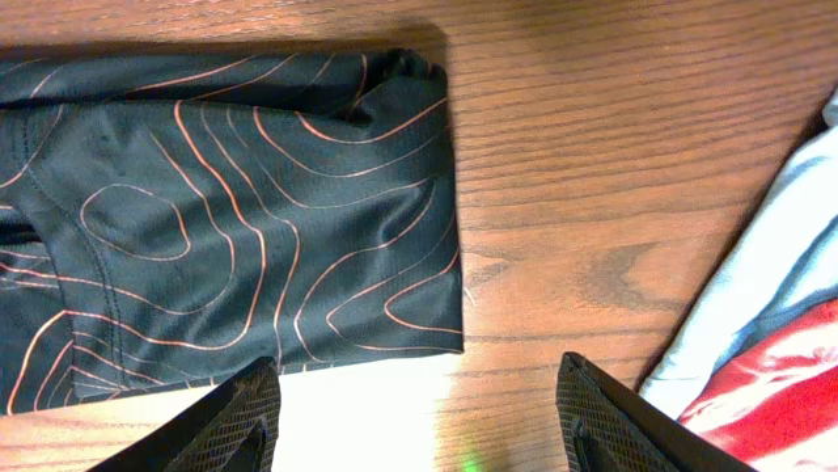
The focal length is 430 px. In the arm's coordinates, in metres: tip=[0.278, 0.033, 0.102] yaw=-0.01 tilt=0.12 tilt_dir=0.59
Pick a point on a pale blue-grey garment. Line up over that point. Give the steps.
Pale blue-grey garment: pixel (775, 277)
Going straight down, the gripper lands at: (391, 222)
Gap right in the picture ≈ 0.205 m
Gap up in the picture ≈ -0.034 m
Picture right, in the arm's axes = (cos(yaw), sin(yaw)) = (cos(-0.01), sin(-0.01)) = (1.000, -0.010)
Picture up, in the arm's axes = (-sin(yaw), cos(yaw)) = (0.010, 1.000)
Move = gap right × picture right + gap up × picture up = 0.205 × (1.000, -0.010) + (-0.034) × (0.010, 1.000) = (0.205, -0.036) m
New position = tip + move = (0.278, 0.033) + (0.205, -0.036) = (0.483, -0.003) m
Length of the move = √(0.205² + (-0.036)²) = 0.208 m
Lined up before the move (within 0.02 m)? 0.208 ≥ 0.02, so no
